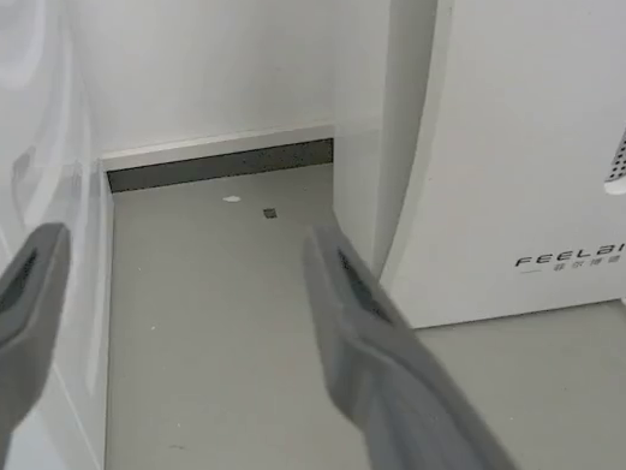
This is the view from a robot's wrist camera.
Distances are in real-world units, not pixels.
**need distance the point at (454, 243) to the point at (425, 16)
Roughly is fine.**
8 inches

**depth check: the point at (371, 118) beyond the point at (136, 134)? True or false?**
false

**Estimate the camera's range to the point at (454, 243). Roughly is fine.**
23 inches

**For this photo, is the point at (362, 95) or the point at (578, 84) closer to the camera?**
the point at (578, 84)

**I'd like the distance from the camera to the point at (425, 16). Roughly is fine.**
18 inches

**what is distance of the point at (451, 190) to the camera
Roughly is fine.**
21 inches

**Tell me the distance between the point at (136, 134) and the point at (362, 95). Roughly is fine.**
15 inches

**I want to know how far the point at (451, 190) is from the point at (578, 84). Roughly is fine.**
5 inches

